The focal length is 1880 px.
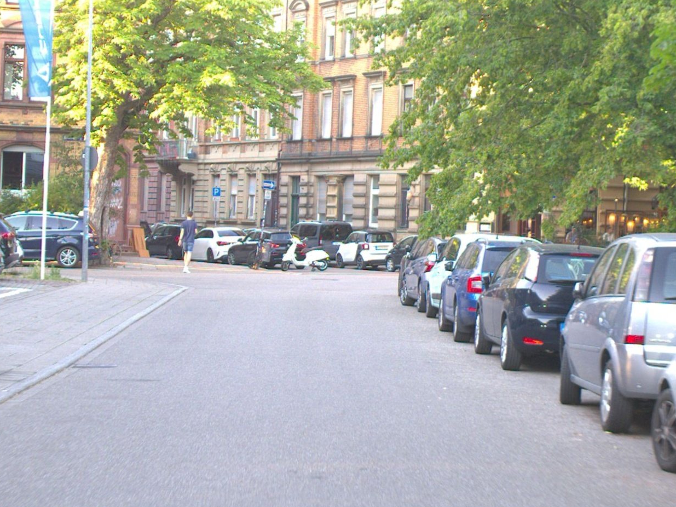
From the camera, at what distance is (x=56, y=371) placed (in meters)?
19.6

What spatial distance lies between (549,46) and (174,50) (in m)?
25.2

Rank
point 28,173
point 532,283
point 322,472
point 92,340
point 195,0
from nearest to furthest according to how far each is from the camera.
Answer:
1. point 322,472
2. point 532,283
3. point 92,340
4. point 195,0
5. point 28,173

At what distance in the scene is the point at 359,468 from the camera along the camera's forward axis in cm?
1188

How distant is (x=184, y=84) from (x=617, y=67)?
27.8 meters

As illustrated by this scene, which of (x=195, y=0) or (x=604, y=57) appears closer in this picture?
(x=604, y=57)

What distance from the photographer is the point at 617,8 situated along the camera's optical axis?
106 ft

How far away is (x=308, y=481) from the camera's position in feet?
36.9

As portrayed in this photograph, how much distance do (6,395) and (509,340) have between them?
30.5ft

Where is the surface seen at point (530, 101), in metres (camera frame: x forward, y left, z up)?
(34.58, -3.54, 2.79)

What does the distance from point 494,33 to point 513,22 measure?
40cm

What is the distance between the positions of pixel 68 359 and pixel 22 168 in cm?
5156

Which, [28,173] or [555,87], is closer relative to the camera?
[555,87]

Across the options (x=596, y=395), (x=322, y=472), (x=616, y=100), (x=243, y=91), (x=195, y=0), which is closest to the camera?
(x=322, y=472)

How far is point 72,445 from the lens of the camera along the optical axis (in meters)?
13.0

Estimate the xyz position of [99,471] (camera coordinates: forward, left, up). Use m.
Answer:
(11.59, 1.48, -1.34)

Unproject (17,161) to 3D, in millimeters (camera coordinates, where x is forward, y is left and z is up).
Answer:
(68340, 11712, 3335)

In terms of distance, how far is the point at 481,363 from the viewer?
22549mm

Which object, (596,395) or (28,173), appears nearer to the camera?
(596,395)

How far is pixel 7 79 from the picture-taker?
68264mm

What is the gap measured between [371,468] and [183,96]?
4573cm

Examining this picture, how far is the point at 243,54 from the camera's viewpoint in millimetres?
56436

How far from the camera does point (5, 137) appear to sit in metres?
68.2
